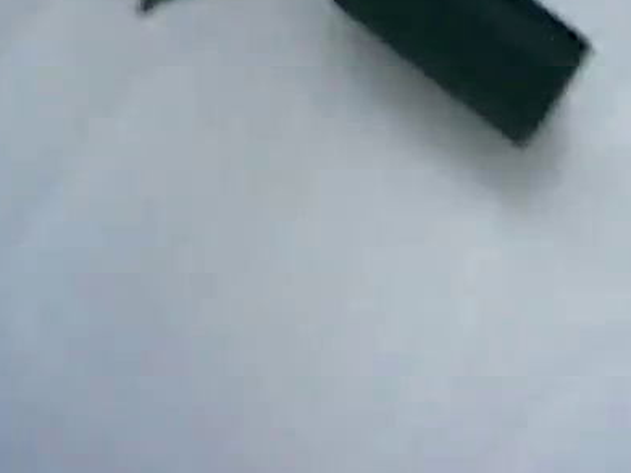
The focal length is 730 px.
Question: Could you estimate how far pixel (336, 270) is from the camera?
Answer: Somewhere near 232 mm.

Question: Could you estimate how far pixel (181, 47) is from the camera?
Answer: Somewhere near 217 mm.

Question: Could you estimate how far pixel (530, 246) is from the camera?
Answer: Somewhere near 222 mm.

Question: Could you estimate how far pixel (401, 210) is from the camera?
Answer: Somewhere near 224 mm.

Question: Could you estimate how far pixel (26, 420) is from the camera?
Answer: Somewhere near 258 mm.

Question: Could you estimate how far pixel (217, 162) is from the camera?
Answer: Somewhere near 226 mm.

